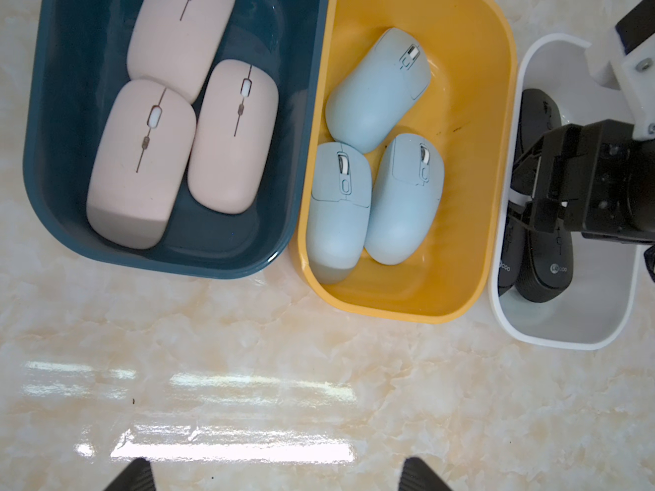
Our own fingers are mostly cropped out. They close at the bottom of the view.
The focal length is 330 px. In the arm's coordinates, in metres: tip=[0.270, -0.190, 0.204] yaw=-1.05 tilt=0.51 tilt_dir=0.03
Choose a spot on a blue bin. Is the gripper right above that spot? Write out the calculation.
Blue bin: at (212, 244)
Spot straight below the gripper: (221, 348)
Offset right in the picture ≈ -0.008 m
Offset up in the picture ≈ 0.083 m
Picture right, in the arm's axes = (cos(yaw), sin(yaw)) = (cos(-1.05), sin(-1.05)) = (0.498, -0.867)
Picture up, in the arm's axes = (-sin(yaw), cos(yaw)) = (0.867, 0.498)
Move = offset right × picture right + offset up × picture up = -0.008 × (0.498, -0.867) + 0.083 × (0.867, 0.498) = (0.068, 0.048) m
New position = tip + move = (0.270, -0.190) + (0.068, 0.048) = (0.338, -0.142) m
Distance to move = √(0.068² + 0.048²) = 0.083 m
Lined up (within 0.02 m)? 0.083 ≥ 0.02, so no
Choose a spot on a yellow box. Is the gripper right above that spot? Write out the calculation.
Yellow box: at (427, 290)
Spot straight below the gripper: (221, 348)
Offset right in the picture ≈ 0.188 m
Offset up in the picture ≈ 0.046 m
Picture right, in the arm's axes = (cos(yaw), sin(yaw)) = (cos(-1.05), sin(-1.05)) = (0.498, -0.867)
Picture up, in the arm's axes = (-sin(yaw), cos(yaw)) = (0.867, 0.498)
Move = offset right × picture right + offset up × picture up = 0.188 × (0.498, -0.867) + 0.046 × (0.867, 0.498) = (0.134, -0.140) m
New position = tip + move = (0.270, -0.190) + (0.134, -0.140) = (0.404, -0.330) m
Distance to move = √(0.134² + (-0.140)²) = 0.194 m
Lined up (within 0.02 m)? 0.194 ≥ 0.02, so no
